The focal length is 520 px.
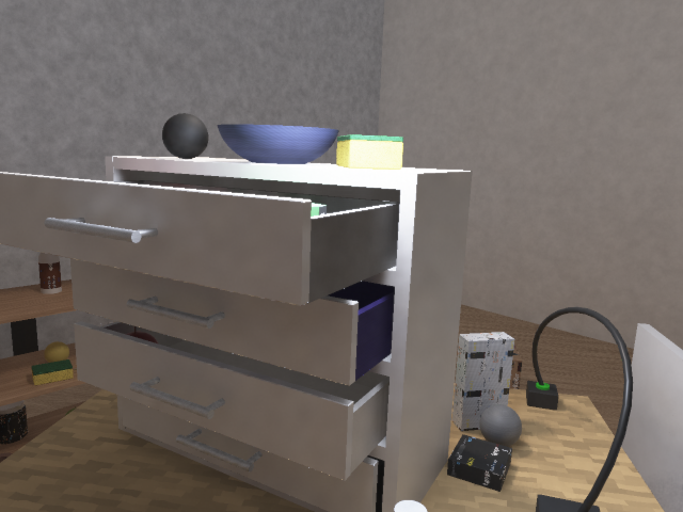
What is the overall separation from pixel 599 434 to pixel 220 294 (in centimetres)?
71.3

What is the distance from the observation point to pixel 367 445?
593mm

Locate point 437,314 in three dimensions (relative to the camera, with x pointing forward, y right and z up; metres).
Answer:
(0.665, 0.122, -0.074)

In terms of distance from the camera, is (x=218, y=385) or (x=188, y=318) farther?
(x=218, y=385)

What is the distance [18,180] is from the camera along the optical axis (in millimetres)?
595

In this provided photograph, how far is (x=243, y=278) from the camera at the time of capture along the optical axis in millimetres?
452

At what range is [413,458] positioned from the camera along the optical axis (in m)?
0.657

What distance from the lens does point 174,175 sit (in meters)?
0.878

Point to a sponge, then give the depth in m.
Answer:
[369, 152], 0.631 m

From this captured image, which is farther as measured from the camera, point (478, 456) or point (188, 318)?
point (478, 456)

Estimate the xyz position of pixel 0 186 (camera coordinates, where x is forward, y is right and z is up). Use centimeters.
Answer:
(61.4, -40.2, 8.2)

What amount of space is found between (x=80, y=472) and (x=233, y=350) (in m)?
0.355

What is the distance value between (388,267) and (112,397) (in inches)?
26.26

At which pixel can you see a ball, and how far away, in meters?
[185,136], 0.746 meters

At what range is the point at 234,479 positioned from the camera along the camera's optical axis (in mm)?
744

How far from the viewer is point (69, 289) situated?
1575 mm

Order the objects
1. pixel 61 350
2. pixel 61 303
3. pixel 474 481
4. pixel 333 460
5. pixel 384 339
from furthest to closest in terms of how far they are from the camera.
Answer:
pixel 61 350, pixel 61 303, pixel 474 481, pixel 384 339, pixel 333 460

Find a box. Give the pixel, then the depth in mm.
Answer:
[481,376], 884 mm

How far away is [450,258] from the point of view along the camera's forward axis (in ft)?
2.255

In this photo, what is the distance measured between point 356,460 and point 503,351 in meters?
0.409
